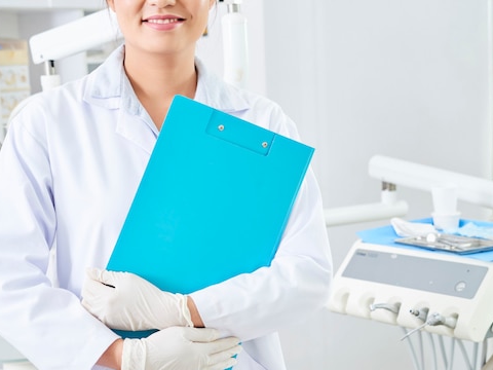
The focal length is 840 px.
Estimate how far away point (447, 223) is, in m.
2.285
